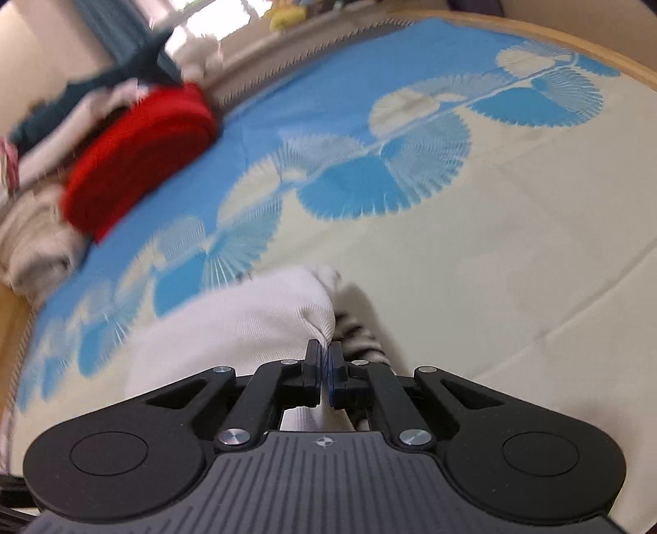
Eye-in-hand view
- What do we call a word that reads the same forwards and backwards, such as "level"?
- A palindrome
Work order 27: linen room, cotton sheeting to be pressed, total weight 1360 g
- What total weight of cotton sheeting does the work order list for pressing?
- 1360 g
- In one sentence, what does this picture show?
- A black gripper reaches toward a crumpled white cloth on a cream and blue patterned sheet, with a pile of folded fabrics, including a bright red one, at the upper left.
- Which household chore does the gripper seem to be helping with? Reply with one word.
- Laundry
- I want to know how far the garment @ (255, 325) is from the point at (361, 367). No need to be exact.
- roughly 4 inches
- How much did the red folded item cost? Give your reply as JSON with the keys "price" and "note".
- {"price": null, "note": "The price can't be told from the photo."}
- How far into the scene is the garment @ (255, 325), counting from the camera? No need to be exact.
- roughly 7 inches
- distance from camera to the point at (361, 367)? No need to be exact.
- roughly 4 inches
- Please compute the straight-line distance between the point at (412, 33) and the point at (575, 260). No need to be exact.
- roughly 33 inches
